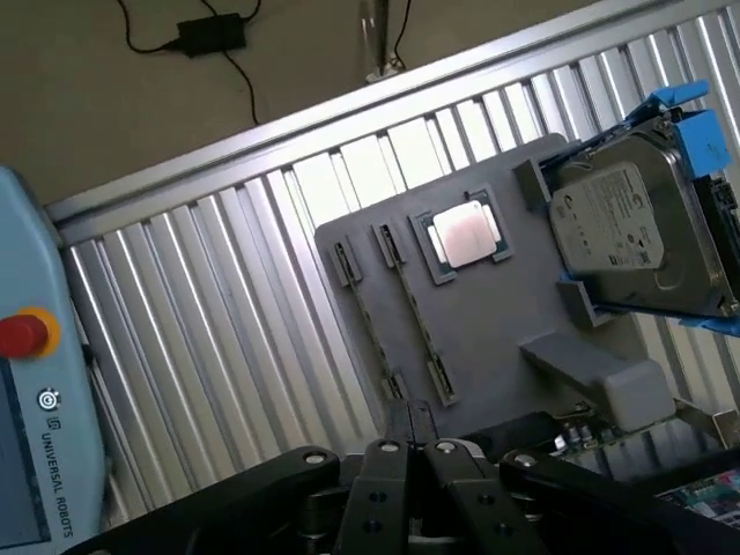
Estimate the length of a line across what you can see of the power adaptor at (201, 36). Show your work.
True size: about 17.0 cm
Edge pixels: (179, 41), (243, 29)
Size in the image = sqrt((243 - 179)^2 + (41 - 29)^2) = 65 px
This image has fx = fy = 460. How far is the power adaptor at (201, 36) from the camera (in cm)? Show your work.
Distance = focal length * true size / size in the image = 460 * 17.0 / 65 = 120.3 cm
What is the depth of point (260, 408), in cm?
36.2
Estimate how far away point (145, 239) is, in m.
0.359
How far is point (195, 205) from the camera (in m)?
0.363
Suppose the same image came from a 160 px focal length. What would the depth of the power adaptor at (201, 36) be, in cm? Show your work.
Distance = focal length * true size / size in the image = 160 * 17.0 / 65 = 41.8 cm
